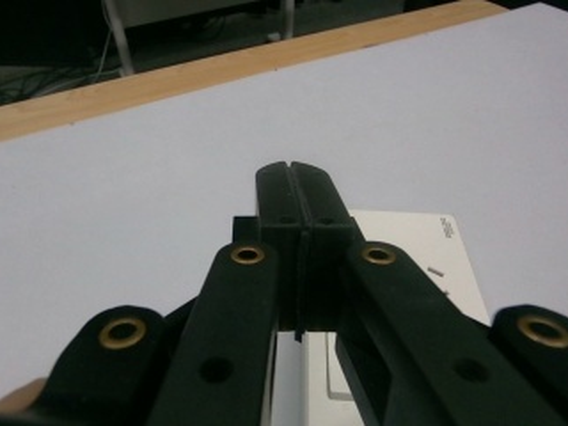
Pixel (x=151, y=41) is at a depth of 197.6 cm.
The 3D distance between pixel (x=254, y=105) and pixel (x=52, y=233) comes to 20.4 cm.
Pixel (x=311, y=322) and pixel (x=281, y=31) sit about 210.1 cm from each other.
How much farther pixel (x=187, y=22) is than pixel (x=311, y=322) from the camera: 196.3 cm.
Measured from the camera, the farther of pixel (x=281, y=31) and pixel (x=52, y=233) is pixel (x=281, y=31).
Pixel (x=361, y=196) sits 27.9 cm from the camera.
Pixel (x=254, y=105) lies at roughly 36.0 cm from the camera.
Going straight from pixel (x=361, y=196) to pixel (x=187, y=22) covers 213.0 cm.
